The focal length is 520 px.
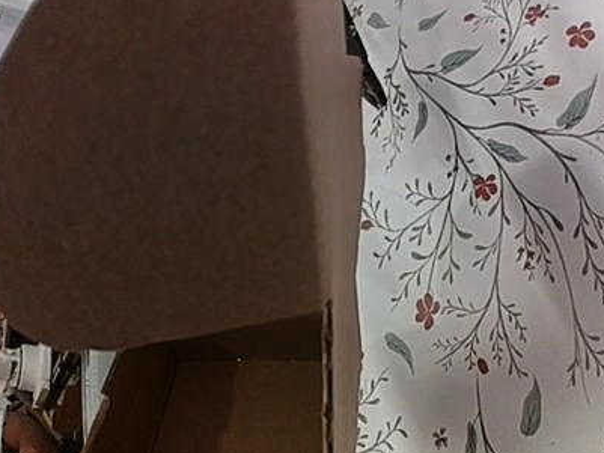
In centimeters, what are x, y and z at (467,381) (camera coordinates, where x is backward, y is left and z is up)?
(-23.8, -8.1, -7.7)

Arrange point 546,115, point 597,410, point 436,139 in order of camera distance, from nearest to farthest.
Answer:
point 597,410
point 546,115
point 436,139

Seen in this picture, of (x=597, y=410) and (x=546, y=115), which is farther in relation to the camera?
(x=546, y=115)

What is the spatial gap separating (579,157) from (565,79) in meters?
0.044

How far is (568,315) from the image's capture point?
0.666 ft

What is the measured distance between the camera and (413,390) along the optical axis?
264 millimetres

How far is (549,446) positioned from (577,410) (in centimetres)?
2.1

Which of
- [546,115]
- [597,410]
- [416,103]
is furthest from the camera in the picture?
[416,103]

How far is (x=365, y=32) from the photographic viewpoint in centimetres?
37.9

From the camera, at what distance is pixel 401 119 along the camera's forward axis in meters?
0.323

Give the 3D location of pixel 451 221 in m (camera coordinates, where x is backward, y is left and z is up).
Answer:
(-0.271, -0.081, 0.002)

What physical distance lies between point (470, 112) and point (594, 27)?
0.281 feet

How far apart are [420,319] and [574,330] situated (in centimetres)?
9.1

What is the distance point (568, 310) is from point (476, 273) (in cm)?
5.6

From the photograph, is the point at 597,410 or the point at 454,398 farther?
the point at 454,398

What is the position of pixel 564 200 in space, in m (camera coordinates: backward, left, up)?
(-0.217, -0.121, 0.012)

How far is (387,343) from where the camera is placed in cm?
28.8

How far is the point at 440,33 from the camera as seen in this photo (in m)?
0.309

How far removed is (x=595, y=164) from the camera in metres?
0.207

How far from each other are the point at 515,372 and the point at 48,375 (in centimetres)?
105.6

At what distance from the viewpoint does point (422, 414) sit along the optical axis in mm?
255

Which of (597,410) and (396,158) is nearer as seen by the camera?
(597,410)

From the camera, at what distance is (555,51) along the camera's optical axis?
0.769 feet
